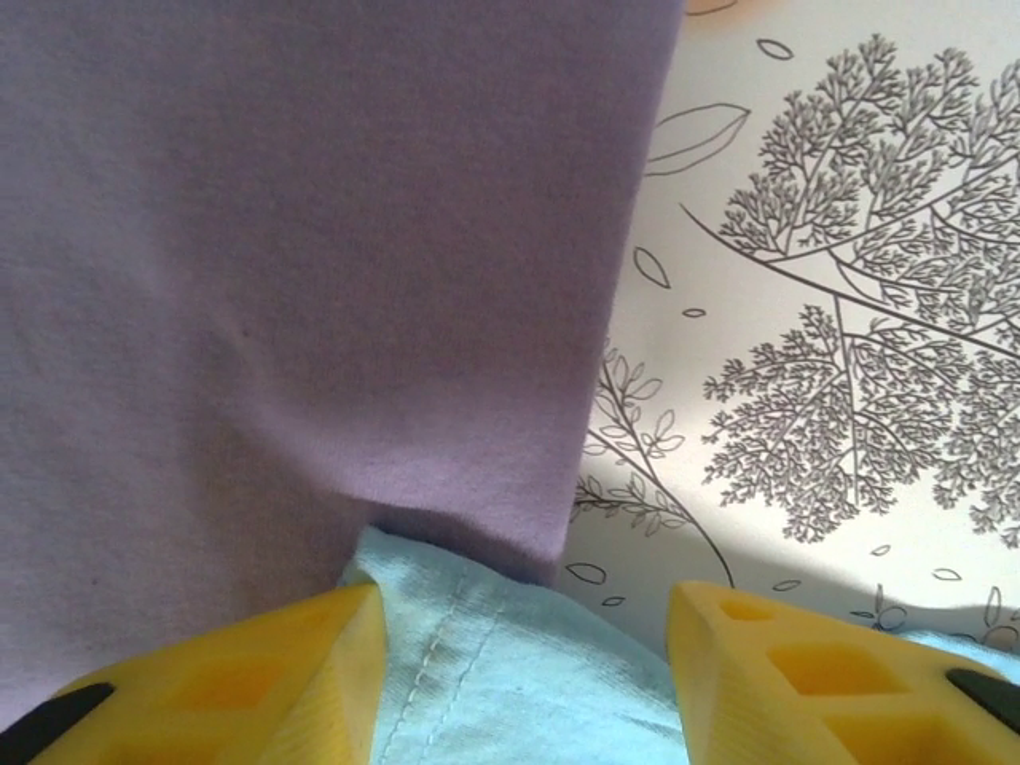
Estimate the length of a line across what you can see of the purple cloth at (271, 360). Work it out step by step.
Physical span ≈ 7.3 cm
Edge pixels: (10, 360), (596, 360)
Span in the image = 596 - 10 = 586 px
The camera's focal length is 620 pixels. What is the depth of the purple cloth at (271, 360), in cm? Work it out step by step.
Distance from the camera = focal length × physical span / span in the image = 620 × 7.3 / 586 = 7.7 cm
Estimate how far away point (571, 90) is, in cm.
7.5
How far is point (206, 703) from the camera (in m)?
0.07
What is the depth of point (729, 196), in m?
0.10
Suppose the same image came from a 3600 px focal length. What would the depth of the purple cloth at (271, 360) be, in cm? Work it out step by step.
Distance from the camera = focal length × physical span / span in the image = 3600 × 7.3 / 586 = 44.8 cm
